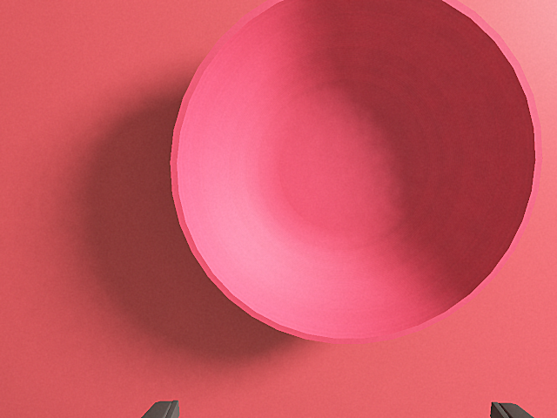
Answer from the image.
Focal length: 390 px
Pixel (x=388, y=33) and pixel (x=268, y=265) differ in depth, and the closer of them is pixel (x=388, y=33).
Pixel (x=30, y=385) and the bowl at pixel (x=356, y=164) differ in depth, and the closer of them is the bowl at pixel (x=356, y=164).
Pixel (x=501, y=347) and pixel (x=513, y=140) differ in depth, and the closer of them is pixel (x=513, y=140).
The camera sees pixel (x=255, y=274) at a depth of 20 centimetres.
